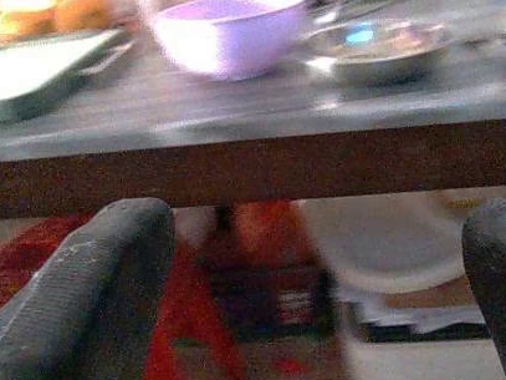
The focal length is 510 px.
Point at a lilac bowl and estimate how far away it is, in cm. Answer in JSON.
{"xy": [226, 36], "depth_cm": 42.5}
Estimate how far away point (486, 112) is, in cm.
37.3
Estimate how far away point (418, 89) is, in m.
0.403
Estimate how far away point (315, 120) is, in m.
0.384
